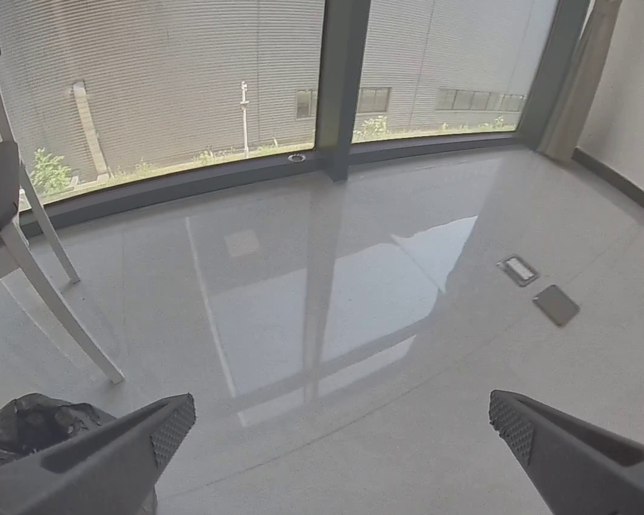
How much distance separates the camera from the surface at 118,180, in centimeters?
roughly 97.5 centimeters
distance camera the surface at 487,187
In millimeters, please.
roughly 1282 millimeters
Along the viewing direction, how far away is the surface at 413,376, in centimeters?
roughly 64.1 centimeters
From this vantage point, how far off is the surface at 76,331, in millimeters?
roughly 447 millimeters
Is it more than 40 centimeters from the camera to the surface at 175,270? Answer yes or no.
yes
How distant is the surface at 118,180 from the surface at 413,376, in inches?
roughly 43.8 inches
